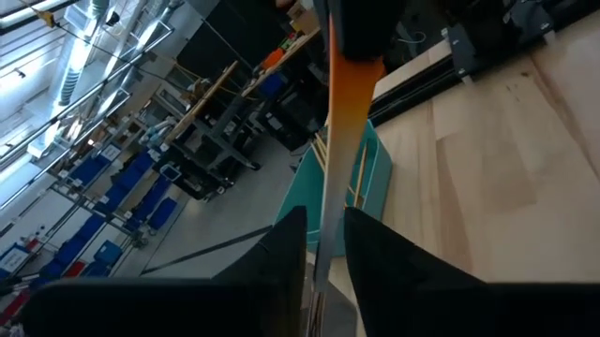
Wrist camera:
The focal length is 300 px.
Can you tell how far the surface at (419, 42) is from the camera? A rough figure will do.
260 cm
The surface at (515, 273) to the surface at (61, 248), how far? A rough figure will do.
574 cm
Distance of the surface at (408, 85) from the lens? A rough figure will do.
57 cm
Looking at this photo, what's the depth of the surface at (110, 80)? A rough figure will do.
511 cm
